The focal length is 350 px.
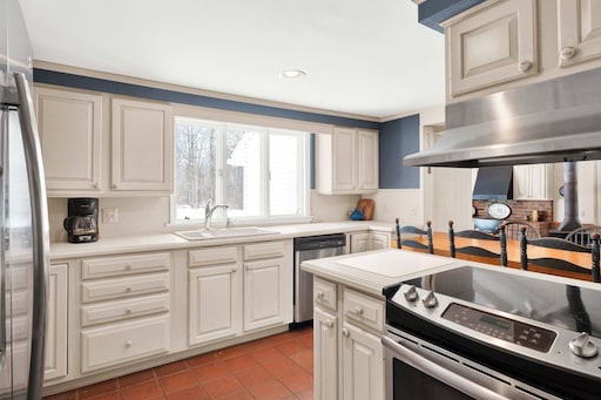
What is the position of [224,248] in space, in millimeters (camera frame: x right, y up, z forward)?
(-615, -390, 2878)

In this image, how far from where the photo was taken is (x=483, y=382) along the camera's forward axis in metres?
1.01

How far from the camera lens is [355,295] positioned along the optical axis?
154 cm

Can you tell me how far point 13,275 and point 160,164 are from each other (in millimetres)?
2322

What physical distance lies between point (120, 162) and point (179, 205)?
2.55 ft

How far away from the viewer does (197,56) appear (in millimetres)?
2425

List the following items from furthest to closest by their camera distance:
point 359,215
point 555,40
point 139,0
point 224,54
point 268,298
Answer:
point 359,215
point 268,298
point 224,54
point 139,0
point 555,40

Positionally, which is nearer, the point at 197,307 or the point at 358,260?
the point at 358,260

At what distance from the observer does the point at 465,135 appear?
4.77 ft

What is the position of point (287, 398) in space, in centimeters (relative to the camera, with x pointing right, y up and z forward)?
(-8, -123, 222)

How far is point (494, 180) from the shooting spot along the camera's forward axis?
197 inches

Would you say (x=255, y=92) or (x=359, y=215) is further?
(x=359, y=215)

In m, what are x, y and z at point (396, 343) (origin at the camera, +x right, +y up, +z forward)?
(0.35, -0.52, 1.29)

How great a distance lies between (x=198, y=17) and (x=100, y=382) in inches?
96.0

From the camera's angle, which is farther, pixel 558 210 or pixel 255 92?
pixel 558 210

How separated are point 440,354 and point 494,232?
4.16m

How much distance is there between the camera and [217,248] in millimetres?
2845

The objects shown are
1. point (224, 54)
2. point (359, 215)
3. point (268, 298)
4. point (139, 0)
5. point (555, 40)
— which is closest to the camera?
point (555, 40)

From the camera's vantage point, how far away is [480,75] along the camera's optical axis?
150cm

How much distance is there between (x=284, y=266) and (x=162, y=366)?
1218 millimetres

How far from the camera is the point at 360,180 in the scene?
14.2 feet

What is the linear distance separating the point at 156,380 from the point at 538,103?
8.96 ft

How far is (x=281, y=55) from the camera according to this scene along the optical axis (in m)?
2.40
